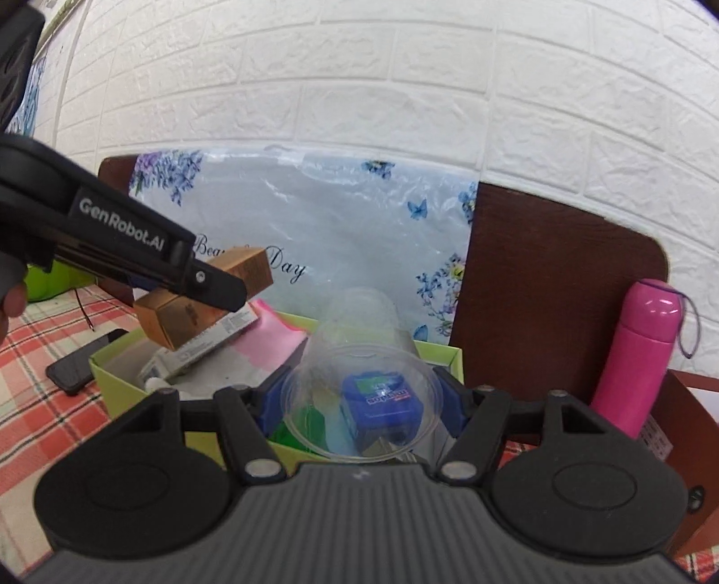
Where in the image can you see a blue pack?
(382, 404)

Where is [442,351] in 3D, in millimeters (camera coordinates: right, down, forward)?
(75, 55, 294)

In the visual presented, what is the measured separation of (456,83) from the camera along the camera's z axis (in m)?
0.27

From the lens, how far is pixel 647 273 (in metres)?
0.23

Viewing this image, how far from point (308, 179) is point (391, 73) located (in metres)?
0.14

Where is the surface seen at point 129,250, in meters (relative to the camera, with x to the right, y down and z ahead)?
(-0.069, -0.012, 0.082)

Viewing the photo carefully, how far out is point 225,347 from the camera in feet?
0.90

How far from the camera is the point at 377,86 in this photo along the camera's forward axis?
0.962 ft

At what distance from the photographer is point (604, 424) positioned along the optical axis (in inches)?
2.51

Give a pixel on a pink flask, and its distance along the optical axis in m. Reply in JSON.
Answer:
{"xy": [639, 351], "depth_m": 0.201}

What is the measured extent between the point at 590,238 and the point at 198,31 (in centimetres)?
56.7

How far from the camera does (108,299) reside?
479mm

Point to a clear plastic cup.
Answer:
(360,354)

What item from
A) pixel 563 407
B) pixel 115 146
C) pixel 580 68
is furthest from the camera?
pixel 115 146

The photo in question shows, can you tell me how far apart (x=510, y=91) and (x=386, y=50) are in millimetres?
132

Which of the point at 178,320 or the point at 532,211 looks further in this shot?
the point at 532,211

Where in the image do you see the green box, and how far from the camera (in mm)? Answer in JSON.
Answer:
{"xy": [442, 354], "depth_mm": 295}

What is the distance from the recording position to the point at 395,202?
0.967ft

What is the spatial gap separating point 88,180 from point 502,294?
0.979ft

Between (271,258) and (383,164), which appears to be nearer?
(383,164)

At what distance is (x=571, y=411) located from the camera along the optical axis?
2.95 inches
